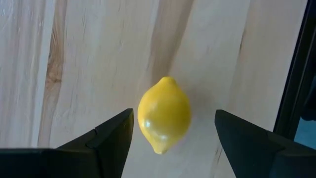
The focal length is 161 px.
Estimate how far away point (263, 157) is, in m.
0.062
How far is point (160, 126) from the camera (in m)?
0.117
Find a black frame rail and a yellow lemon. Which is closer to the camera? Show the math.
Black frame rail: at (296, 85), depth ≈ 15.3 cm
Yellow lemon: at (164, 114), depth ≈ 11.7 cm
Comparison: 11.7 < 15.3
Closer: yellow lemon
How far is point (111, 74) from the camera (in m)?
0.151
